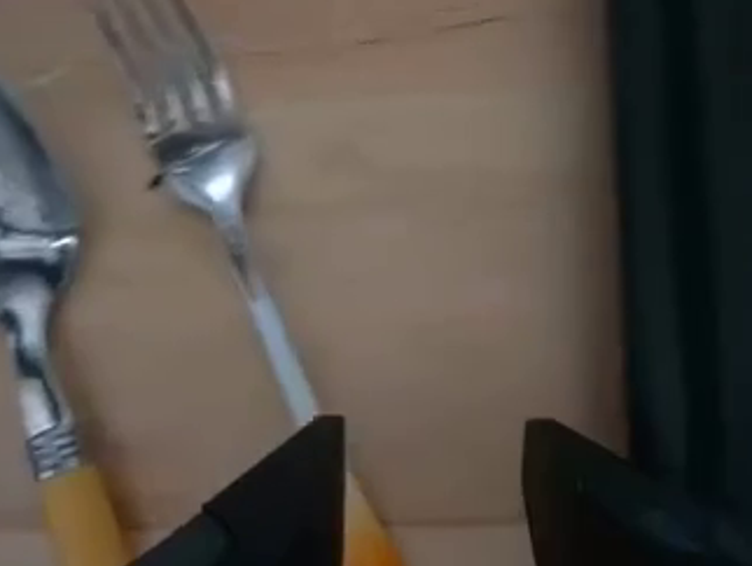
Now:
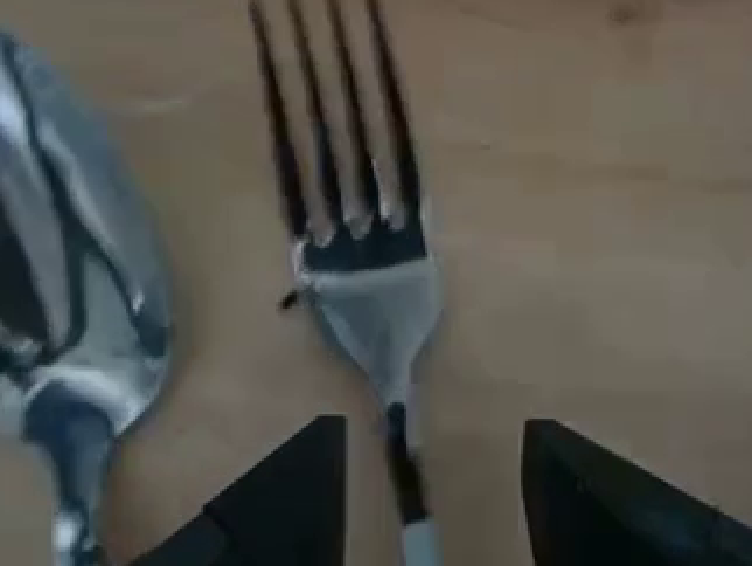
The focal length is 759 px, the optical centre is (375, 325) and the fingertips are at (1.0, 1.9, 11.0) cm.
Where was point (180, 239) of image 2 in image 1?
[75, 160]
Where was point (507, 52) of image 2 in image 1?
out of view
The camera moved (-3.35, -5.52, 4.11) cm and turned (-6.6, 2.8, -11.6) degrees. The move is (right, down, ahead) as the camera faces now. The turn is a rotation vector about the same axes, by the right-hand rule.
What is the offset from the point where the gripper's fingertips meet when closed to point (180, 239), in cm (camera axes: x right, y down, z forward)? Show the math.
Same point in image 1: (75, 160)
Lens distortion: small
Corrected for the turn = (75, 160) rotated by (6.6, -2.8, 11.6) degrees = (70, -3)
Parallax in y = -3 - 239 = -242 px
Pixels from centre = -3 - 325 = -328 px
Depth = (focal length * move down - pixels from centre * move ahead) / parallax = (759 * (-5.52) - (-328) * 4.11) / (-242) = (-4189.68 - (-1348.08)) / (-242) = -2841.6 / (-242) = 11.7 cm
Right of the camera = (x - centre x) * depth / focal length = (180 - 375) * 11.7 / 759 = -3.0 cm
Down from the camera = (y - centre y) * depth / focal length = (239 - 325) * 11.7 / 759 = -1.3 cm
From the fingertips = (right, down, depth) - fingertips = (-3.0, -1.3, 11.7) - (1.0, 1.9, 11.0) = (-4.0, -3.2, 0.7) cm
Between the fingers? no
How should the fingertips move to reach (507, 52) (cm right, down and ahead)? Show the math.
Same point in image 1: out of view, so can't triangulate
Depth by eye: about 11.2 cm
Right of the camera = (x - centre x) * depth / focal length = (507 - 375) * 11.2 / 759 = 1.9 cm
Down from the camera = (y - centre y) * depth / focal length = (52 - 325) * 11.2 / 759 = -4.0 cm
From the fingertips = (right, down, depth) - fingertips = (1.9, -4.0, 11.2) - (1.0, 1.9, 11.0) = (0.9, -5.9, 0.2) cm
Between the fingers? no
